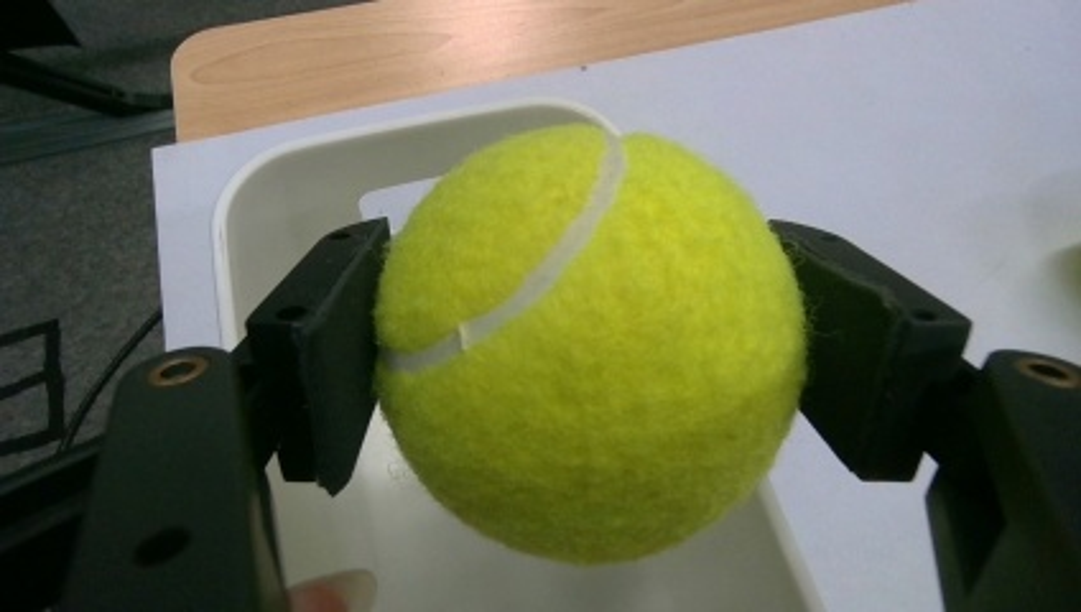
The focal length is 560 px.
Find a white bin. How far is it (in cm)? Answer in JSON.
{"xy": [381, 529], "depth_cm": 18.6}
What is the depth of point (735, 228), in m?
0.080
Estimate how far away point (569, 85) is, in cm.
27.7
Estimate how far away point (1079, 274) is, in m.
0.244
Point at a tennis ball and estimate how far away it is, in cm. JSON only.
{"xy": [590, 309], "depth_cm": 7.1}
